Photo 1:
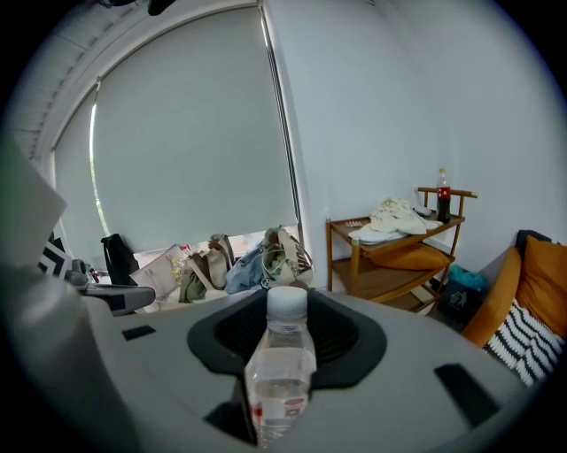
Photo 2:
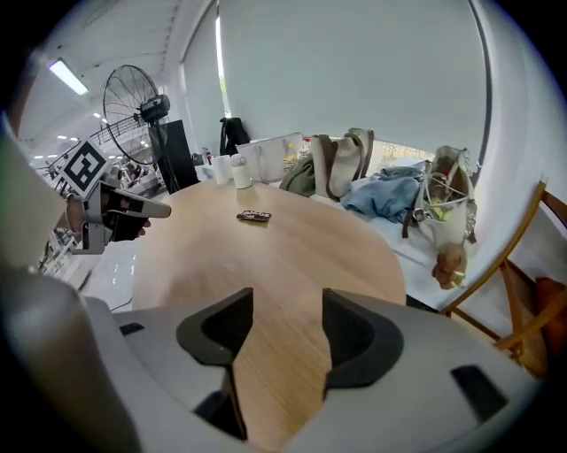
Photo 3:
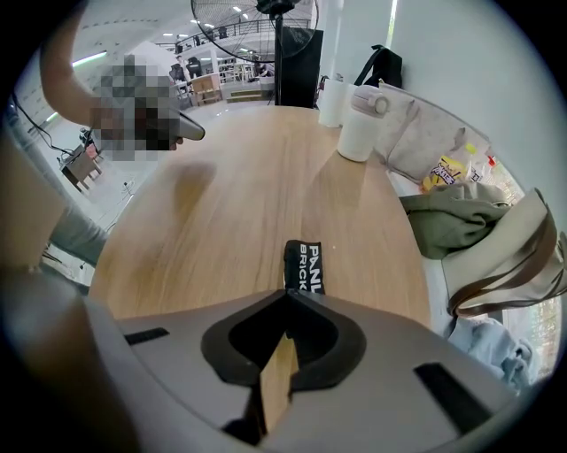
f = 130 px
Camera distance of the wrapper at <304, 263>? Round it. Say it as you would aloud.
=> Five inches.
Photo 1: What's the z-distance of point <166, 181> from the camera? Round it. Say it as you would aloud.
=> Twenty-six inches.
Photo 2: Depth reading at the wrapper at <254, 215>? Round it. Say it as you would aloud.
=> Thirteen inches.
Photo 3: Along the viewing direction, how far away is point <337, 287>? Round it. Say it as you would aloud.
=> Five inches.
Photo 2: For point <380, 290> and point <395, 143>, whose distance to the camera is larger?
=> Point <395, 143>.
